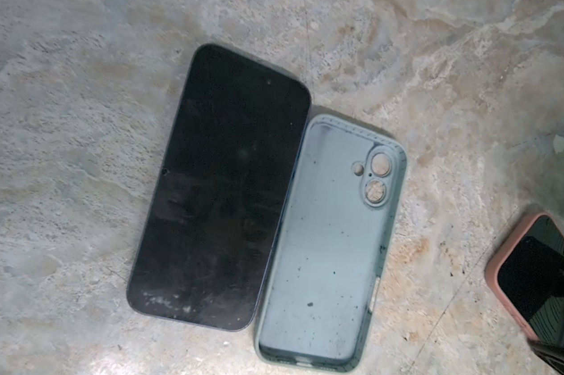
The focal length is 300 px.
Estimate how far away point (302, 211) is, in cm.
19.8
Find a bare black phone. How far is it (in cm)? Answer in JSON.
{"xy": [219, 189], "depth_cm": 17.6}
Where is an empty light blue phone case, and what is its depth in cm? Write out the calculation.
Pixel: (331, 245)
Edge pixels: (300, 366), (360, 122)
Apparent span = √((360 − 300)² + (366 − 122)²) = 251 px
Real span ≈ 15.5 cm
Depth = focal length × real span / apparent span = 300 × 15.5 / 251 = 18.5 cm
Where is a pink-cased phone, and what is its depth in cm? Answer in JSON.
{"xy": [553, 281], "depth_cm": 24.9}
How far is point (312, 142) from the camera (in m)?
0.198
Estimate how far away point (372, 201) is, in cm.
21.0
